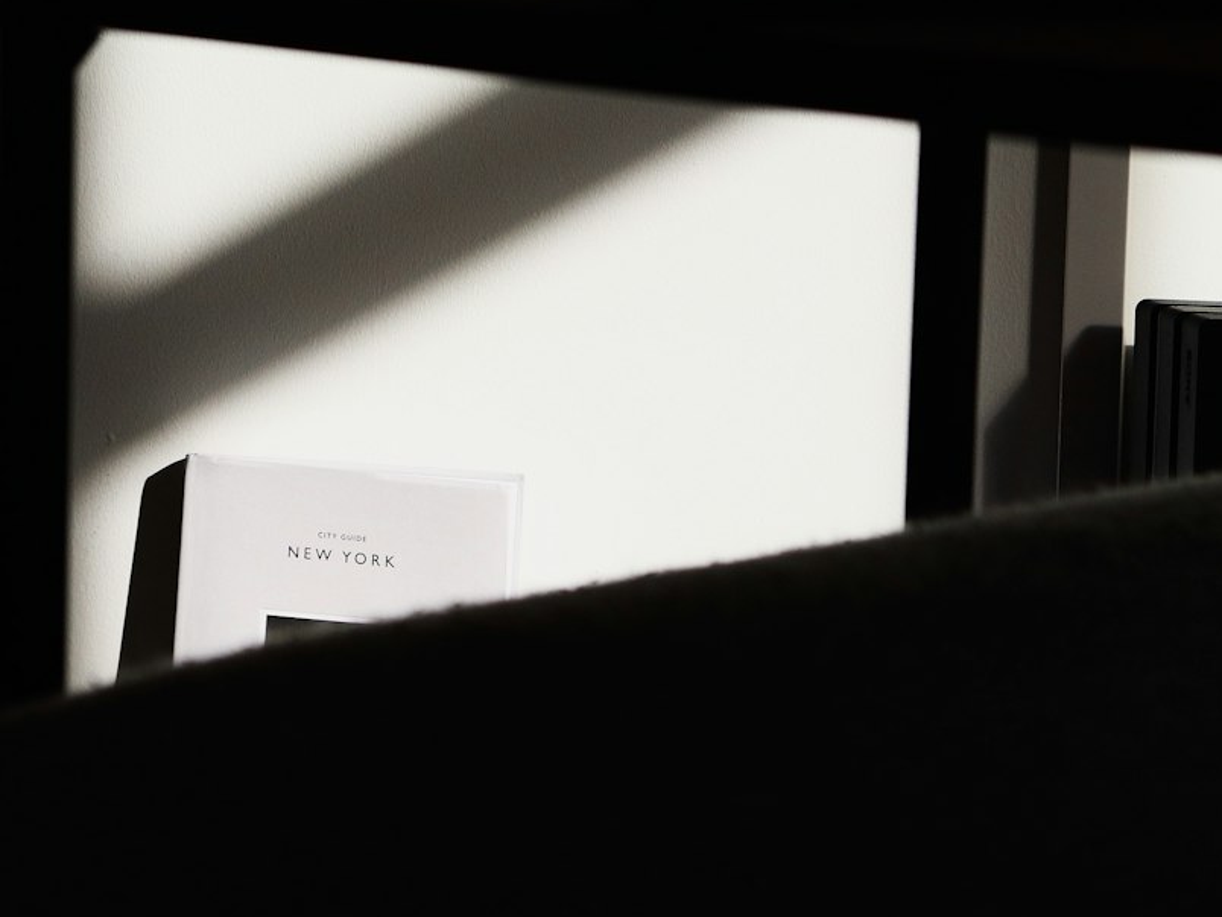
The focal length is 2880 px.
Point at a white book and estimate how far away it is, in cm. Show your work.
Position in the image: (310, 551)
Opposite edges: (134, 575), (517, 523)
Size in pixels = √((517 − 134)² + (575 − 523)²) = 387 px
True size ≈ 23.0 cm
Depth = focal length × true size / size in pixels = 2880 × 23.0 / 387 = 171.2 cm
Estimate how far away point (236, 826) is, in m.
0.768
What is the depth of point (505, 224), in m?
1.760
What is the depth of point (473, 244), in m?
1.761
